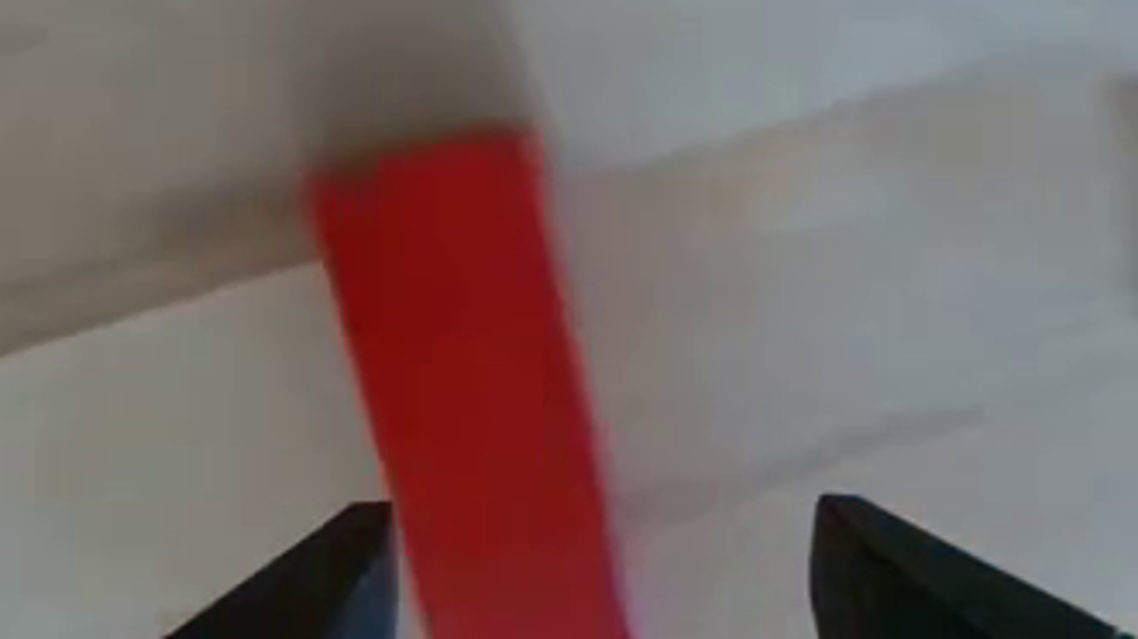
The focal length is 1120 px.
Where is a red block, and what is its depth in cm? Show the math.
Location: (438, 249)
Edge pixels: (388, 482), (588, 432)
Span in the image = √((588 - 388)² + (482 - 432)²) = 206 px
Physical span ≈ 2.3 cm
Distance from the camera = focal length · physical span / span in the image = 1120 · 2.3 / 206 = 12.5 cm
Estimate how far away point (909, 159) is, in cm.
13.8
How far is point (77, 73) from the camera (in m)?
0.124
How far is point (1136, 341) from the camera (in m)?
0.148
